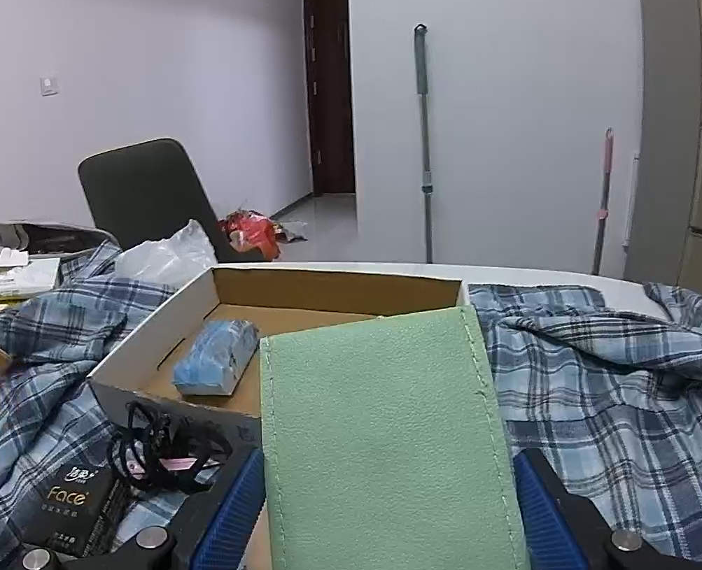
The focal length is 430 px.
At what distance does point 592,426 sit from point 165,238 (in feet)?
3.33

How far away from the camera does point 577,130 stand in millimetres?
1153

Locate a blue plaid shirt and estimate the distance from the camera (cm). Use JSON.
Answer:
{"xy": [700, 419], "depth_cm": 20.5}

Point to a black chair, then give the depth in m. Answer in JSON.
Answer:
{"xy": [141, 188], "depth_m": 0.942}

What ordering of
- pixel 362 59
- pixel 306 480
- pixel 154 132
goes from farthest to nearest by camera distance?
1. pixel 154 132
2. pixel 362 59
3. pixel 306 480

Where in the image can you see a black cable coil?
(162, 446)

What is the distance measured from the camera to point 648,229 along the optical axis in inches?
40.75

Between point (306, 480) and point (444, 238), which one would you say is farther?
point (444, 238)

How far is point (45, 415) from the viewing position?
25.8 centimetres

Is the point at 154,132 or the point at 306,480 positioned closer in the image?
the point at 306,480

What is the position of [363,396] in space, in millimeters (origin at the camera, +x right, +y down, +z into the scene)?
(3, 31, 118)

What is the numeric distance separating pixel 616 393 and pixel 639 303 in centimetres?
21.1

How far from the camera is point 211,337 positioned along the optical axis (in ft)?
0.98

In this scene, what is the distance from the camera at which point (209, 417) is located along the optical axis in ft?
0.71

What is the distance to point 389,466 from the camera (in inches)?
4.17

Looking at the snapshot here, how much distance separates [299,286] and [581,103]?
1198 mm

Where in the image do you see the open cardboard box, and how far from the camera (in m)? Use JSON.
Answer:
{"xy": [162, 355], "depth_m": 0.321}

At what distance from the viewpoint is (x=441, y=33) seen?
116.8cm

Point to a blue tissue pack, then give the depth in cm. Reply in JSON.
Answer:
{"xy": [215, 355], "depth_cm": 28.1}

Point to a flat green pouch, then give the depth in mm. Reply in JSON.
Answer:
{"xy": [386, 468], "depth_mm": 105}

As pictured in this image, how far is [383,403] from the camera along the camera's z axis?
0.12 meters

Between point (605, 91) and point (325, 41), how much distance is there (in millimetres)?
3289

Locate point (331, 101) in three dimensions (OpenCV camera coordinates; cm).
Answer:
(-21.1, -177.9, 389.7)
